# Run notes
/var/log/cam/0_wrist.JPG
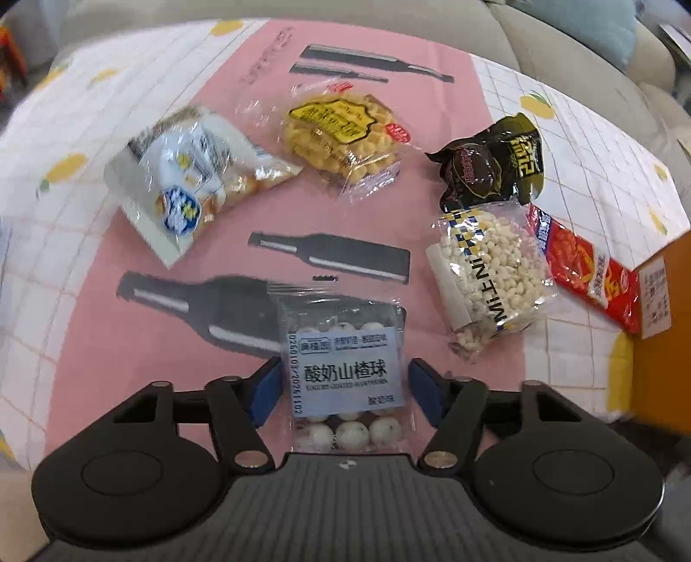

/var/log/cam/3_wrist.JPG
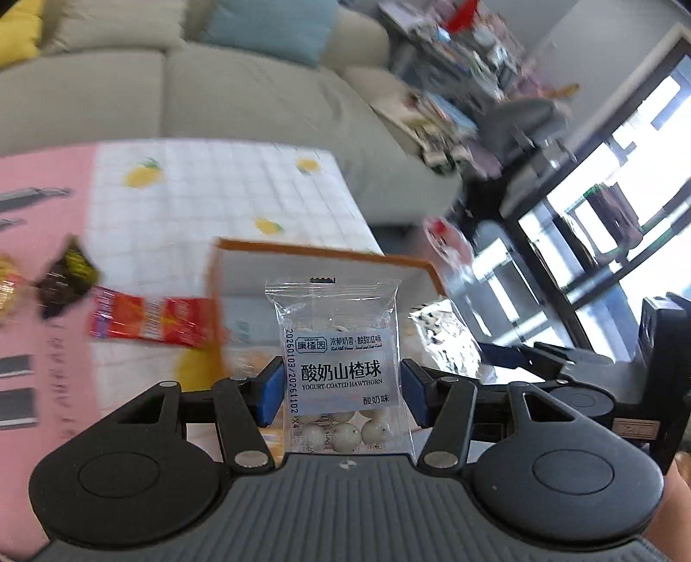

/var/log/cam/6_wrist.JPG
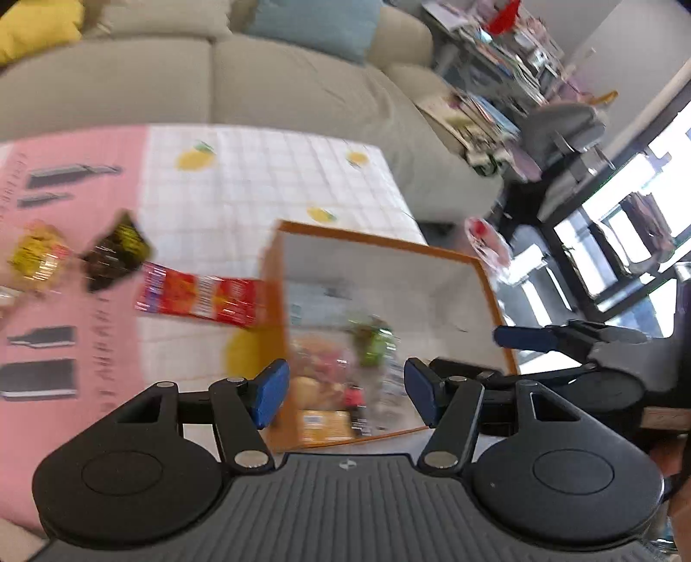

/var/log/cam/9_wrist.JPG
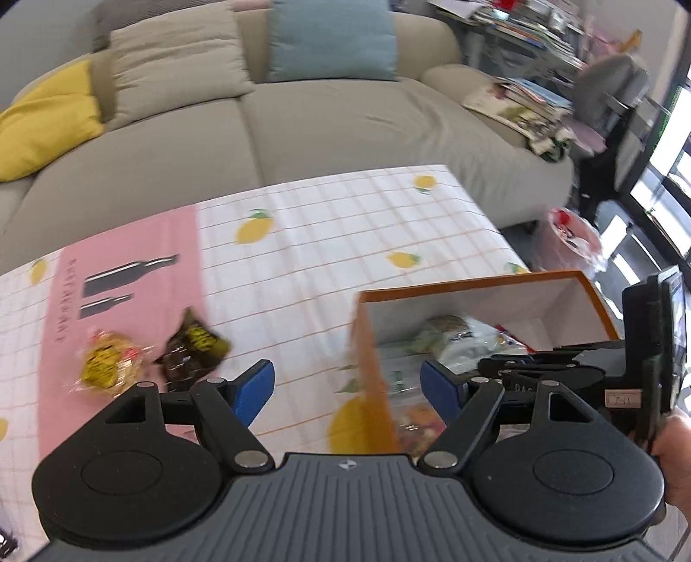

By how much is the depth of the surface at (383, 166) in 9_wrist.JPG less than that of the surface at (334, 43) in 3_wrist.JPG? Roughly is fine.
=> 401 mm
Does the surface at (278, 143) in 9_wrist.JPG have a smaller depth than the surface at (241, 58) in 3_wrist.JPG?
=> Yes
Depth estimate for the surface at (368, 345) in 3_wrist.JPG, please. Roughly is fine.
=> 144 mm
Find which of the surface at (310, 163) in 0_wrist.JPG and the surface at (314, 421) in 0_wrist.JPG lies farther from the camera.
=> The surface at (310, 163) in 0_wrist.JPG
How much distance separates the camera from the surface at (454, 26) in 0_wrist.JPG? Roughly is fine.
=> 389 mm
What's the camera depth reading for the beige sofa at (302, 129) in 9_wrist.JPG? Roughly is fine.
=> 655 mm
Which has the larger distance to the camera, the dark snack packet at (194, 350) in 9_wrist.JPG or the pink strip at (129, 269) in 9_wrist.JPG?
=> The pink strip
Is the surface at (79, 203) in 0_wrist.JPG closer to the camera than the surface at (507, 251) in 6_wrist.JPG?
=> Yes
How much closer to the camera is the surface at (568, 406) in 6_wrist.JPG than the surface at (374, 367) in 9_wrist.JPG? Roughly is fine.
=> 160 mm
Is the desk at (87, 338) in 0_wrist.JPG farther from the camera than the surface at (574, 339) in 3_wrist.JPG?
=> No
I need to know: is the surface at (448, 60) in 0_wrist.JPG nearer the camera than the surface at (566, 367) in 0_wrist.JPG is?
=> No
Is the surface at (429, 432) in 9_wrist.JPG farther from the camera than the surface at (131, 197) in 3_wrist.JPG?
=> No
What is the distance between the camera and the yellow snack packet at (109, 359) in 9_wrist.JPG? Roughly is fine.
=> 290 mm
